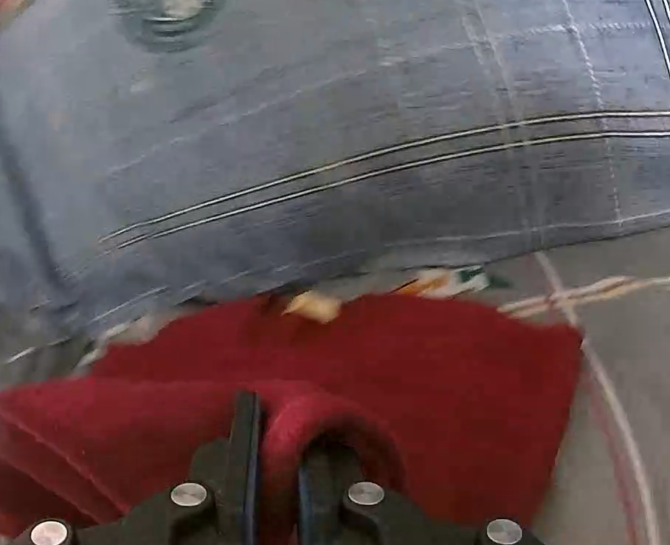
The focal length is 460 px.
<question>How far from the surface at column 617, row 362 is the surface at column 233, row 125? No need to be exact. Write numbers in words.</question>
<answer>Three hundred sixty-two millimetres</answer>
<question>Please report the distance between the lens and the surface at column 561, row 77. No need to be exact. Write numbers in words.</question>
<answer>Two hundred ninety-six millimetres</answer>
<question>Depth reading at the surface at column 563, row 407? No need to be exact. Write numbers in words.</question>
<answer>Two hundred millimetres</answer>
